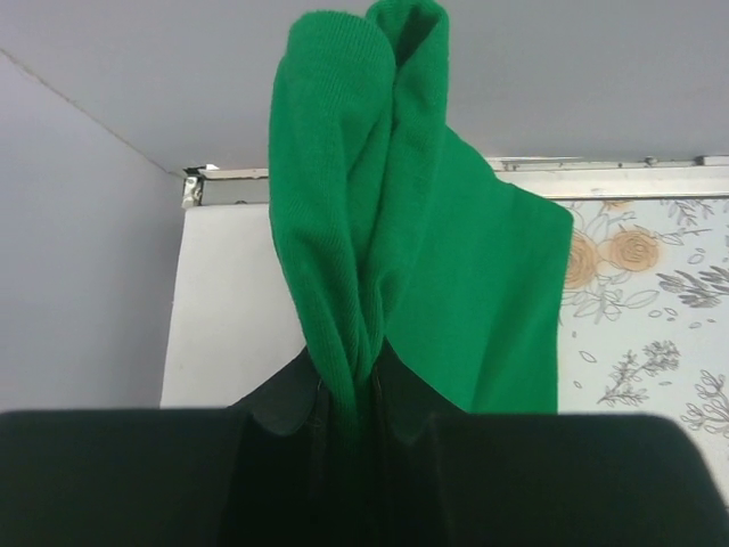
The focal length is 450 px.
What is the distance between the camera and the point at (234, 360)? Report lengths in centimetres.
29.6 centimetres

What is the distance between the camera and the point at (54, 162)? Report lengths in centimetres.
25.4 centimetres

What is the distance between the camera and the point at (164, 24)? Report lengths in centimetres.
20.1 centimetres

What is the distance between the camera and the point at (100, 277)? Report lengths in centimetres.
28.9 centimetres

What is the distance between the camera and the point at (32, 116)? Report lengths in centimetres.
24.1 centimetres

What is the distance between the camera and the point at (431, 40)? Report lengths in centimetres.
10.8 centimetres

